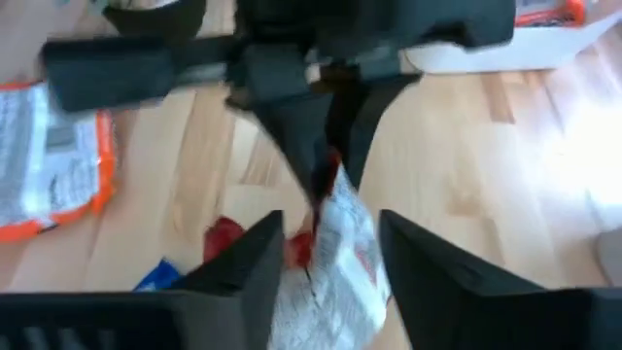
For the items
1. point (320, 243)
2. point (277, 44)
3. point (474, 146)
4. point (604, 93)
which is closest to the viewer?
point (277, 44)

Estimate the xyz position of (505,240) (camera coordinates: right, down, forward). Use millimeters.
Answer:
(155, 51, 247)

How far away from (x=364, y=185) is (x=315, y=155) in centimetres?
13.8

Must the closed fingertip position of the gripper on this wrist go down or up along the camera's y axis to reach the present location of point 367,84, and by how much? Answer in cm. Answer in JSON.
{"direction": "up", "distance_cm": 5.5}

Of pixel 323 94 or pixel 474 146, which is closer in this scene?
pixel 323 94

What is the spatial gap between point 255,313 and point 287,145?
70mm

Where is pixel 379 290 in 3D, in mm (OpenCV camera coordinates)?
(32, 52, 145)

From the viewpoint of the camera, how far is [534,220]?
0.256 m

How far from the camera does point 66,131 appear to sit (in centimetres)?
23.5

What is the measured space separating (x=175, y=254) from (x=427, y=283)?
197 millimetres

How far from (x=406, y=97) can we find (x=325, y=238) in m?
0.220

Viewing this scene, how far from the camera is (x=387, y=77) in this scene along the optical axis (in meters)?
0.129

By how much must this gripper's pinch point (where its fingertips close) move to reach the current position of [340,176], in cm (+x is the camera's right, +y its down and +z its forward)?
(0.3, -1.8, 2.5)

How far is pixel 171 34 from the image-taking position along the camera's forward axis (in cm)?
28.3

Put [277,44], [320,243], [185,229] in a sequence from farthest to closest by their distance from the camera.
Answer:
1. [185,229]
2. [320,243]
3. [277,44]

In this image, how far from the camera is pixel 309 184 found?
13.4 cm

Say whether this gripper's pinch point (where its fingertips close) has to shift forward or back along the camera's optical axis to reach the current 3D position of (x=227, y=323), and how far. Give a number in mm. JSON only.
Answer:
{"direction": "back", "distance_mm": 57}

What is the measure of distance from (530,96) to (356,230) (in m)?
0.291

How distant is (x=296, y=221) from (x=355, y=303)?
4.44 inches

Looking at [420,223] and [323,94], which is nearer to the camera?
[323,94]

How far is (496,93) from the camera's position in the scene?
313 mm

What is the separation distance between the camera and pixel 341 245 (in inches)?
4.99

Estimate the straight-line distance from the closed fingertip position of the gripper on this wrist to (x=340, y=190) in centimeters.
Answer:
2.7

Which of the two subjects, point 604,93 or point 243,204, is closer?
point 243,204

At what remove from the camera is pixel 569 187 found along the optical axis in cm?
27.2

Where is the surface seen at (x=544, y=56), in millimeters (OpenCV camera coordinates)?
(234, -118, 310)

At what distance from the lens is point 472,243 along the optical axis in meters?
0.244
